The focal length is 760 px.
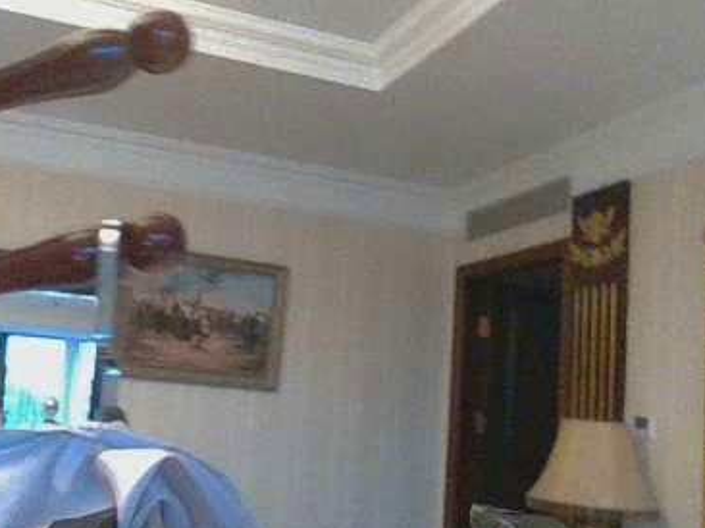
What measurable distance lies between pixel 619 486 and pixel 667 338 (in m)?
0.594

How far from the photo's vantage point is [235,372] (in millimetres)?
3550

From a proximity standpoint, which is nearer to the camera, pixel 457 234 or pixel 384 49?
pixel 384 49

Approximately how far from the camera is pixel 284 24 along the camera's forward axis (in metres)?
2.740

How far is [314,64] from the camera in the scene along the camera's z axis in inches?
111.87

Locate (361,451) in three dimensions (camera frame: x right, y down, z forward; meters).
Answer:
(0.043, 0.947, 3.789)

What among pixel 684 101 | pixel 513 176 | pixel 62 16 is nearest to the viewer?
pixel 62 16

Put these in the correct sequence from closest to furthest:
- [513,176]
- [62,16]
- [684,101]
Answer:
[62,16] → [684,101] → [513,176]

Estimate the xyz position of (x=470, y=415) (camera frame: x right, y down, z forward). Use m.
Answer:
(0.603, 0.780, 3.938)

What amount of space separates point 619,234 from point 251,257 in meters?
1.621

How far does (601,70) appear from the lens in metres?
2.807

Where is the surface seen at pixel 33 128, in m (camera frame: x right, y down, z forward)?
(-1.417, -0.608, 3.310)

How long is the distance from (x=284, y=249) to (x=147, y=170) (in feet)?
2.492

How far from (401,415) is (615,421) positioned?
3.944ft

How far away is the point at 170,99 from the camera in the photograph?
10.109ft

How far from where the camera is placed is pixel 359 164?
3.842m

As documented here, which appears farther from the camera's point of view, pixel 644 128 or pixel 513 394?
pixel 513 394

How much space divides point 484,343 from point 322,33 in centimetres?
190.4

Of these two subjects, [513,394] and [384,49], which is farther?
[513,394]

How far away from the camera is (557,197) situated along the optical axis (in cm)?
351.8

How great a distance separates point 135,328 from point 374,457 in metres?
1.374

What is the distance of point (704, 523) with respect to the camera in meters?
2.594

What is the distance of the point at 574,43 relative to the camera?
260.6 centimetres
